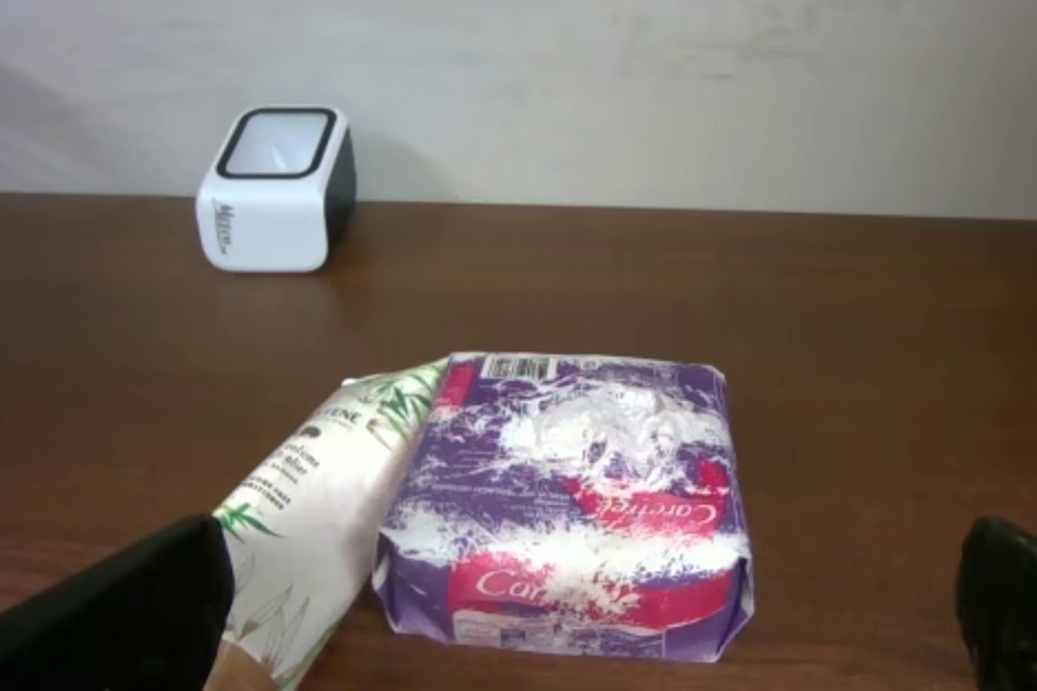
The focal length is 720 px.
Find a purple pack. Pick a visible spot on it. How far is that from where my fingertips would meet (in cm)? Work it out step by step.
Where the fingertips would meet: at (581, 555), depth ≈ 9.5 cm
Purple pack: at (561, 541), depth ≈ 24.1 cm
Ahead = object depth − fingertip depth = 24.1 − 9.5 = 14.6 cm
Right of the fingertips ≈ -0.7 cm
Down from the fingertips ≈ 4.9 cm
Distance = √(ahead² + right² + down²) = √(14.6² + (-0.7)² + 4.9²) = 15.4 cm
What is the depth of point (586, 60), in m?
0.57
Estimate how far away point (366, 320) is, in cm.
46.9
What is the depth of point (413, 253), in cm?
55.0
